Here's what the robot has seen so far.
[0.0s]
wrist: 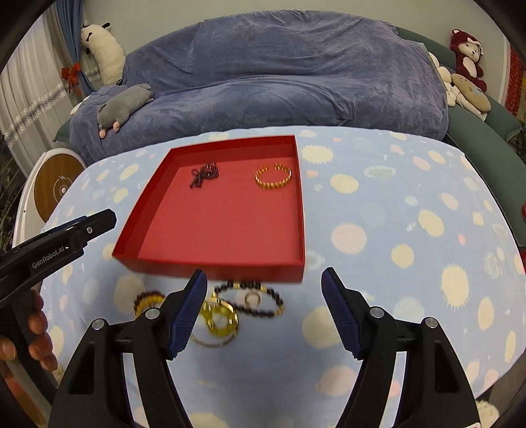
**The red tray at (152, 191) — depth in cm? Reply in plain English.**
Roughly 30.2 centimetres.

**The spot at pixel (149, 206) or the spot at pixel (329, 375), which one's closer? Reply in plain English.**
Closer: the spot at pixel (329, 375)

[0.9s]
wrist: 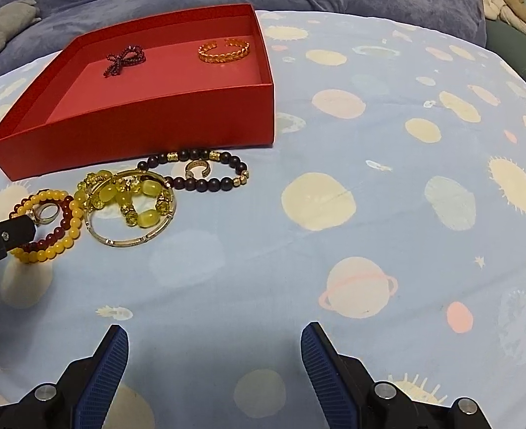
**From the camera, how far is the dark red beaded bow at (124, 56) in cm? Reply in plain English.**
About 32.7 centimetres from the camera.

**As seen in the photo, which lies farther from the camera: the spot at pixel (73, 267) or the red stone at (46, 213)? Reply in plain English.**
The red stone at (46, 213) is the more distant one.

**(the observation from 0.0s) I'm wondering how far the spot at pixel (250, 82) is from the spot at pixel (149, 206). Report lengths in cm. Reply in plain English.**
It's about 91.0 centimetres.

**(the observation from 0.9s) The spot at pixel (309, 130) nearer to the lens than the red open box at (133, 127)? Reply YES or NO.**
NO

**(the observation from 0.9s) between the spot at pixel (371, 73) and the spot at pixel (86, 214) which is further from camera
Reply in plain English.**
The spot at pixel (371, 73).

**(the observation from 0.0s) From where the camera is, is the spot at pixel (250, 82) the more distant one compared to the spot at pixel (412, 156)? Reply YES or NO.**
YES

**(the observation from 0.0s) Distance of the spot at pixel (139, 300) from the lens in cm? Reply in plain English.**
I'd say 21.6 centimetres.

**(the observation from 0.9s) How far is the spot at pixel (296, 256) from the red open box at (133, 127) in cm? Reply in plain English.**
13.8 centimetres

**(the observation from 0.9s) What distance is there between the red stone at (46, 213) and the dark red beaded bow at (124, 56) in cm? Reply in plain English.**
Roughly 24.3 centimetres in a straight line.

